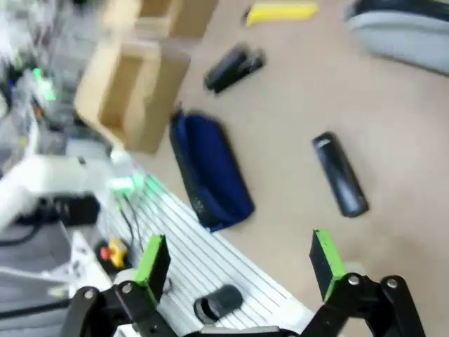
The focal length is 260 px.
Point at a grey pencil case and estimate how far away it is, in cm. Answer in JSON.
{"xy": [403, 36], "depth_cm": 22.9}
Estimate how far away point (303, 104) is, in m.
0.37
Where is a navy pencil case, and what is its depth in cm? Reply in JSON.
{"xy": [210, 173], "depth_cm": 40.7}
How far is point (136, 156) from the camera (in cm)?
62.7
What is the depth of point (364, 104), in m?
0.32
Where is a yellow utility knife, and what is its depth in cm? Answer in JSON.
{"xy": [280, 12], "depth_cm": 38.3}
